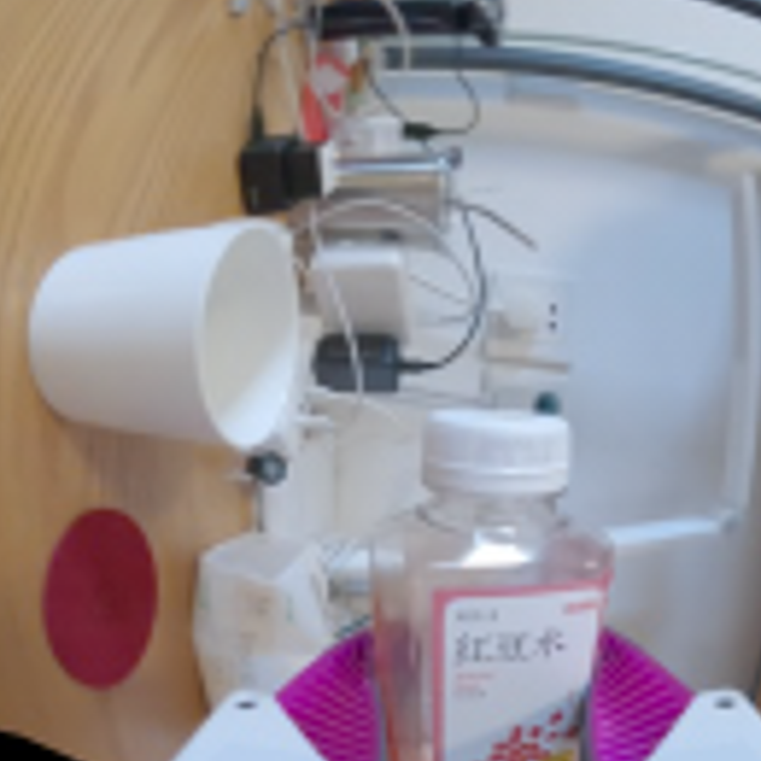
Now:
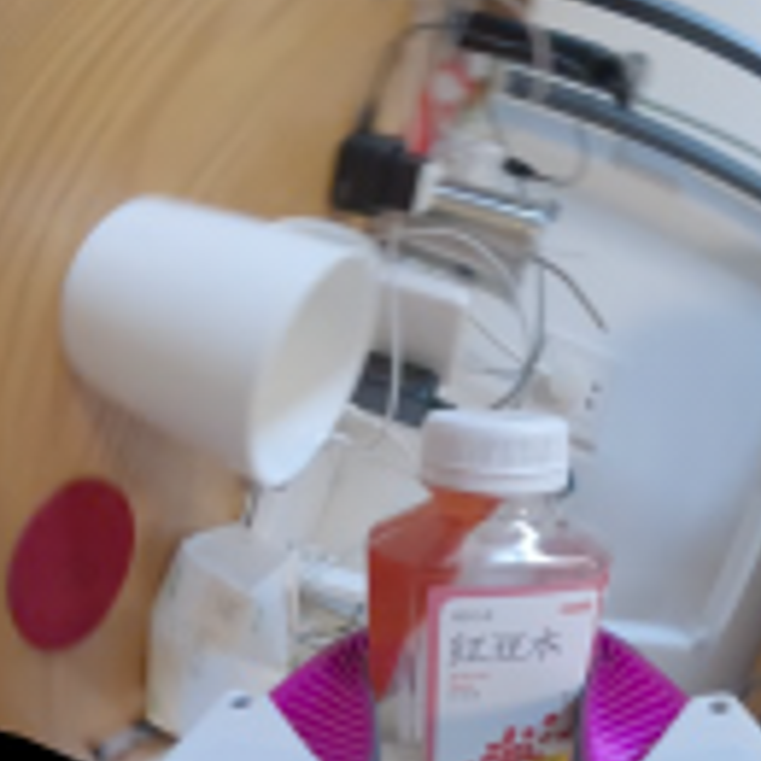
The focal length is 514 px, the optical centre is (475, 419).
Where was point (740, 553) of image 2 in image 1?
[736, 423]
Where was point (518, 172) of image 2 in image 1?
[418, 134]
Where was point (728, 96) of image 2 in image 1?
[599, 6]
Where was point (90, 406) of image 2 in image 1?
[79, 444]
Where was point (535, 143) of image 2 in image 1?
[427, 103]
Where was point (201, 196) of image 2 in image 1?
[126, 235]
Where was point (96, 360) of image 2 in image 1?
[70, 392]
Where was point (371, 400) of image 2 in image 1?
[340, 380]
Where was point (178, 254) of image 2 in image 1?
[113, 277]
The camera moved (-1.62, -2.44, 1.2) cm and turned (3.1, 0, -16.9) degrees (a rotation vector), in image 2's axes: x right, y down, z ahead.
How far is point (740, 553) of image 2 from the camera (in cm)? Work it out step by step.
Same point in image 1: (736, 423)
Lens distortion: too large to triangulate
Depth by eye ≈ 38.6 cm
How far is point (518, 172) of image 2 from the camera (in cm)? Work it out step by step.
Same point in image 1: (418, 134)
Lens distortion: too large to triangulate
Depth by eye ≈ 43.8 cm
